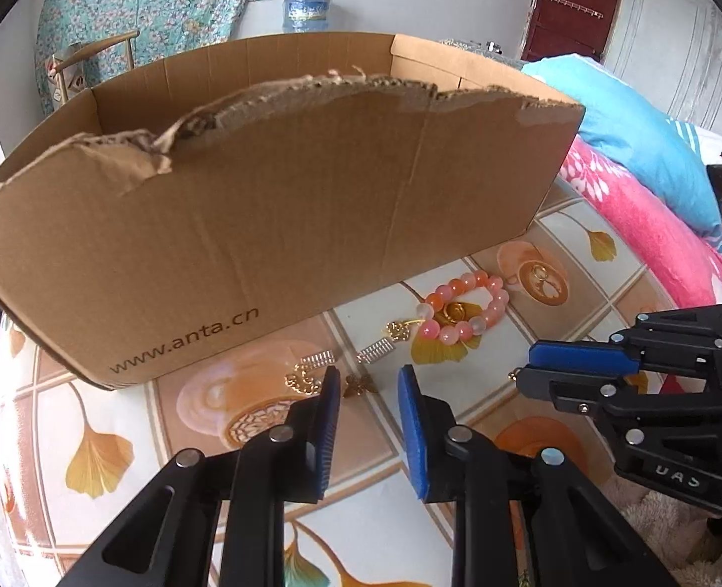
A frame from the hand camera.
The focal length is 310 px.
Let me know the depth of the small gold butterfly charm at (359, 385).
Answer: 13.2 cm
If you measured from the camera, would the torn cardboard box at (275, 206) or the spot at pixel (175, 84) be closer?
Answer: the torn cardboard box at (275, 206)
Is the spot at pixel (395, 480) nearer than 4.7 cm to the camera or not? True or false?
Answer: false
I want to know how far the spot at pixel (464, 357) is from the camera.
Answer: 14.4 cm
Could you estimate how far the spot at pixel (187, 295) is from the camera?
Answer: 9.7 cm
